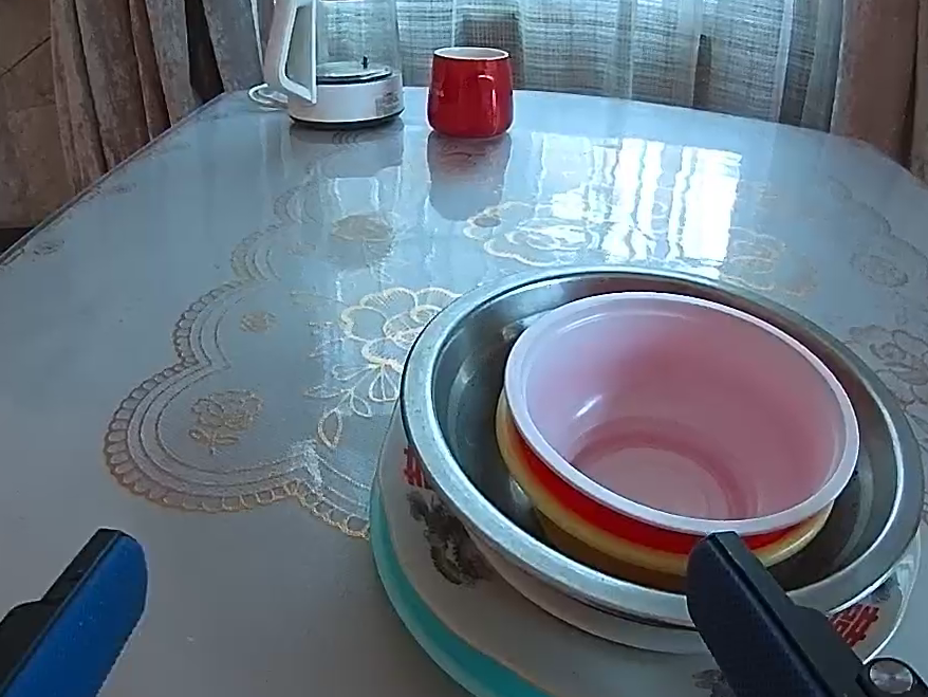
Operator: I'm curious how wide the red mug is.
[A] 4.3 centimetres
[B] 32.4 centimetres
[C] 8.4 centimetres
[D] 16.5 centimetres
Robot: C
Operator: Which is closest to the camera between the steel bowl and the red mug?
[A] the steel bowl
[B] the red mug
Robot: A
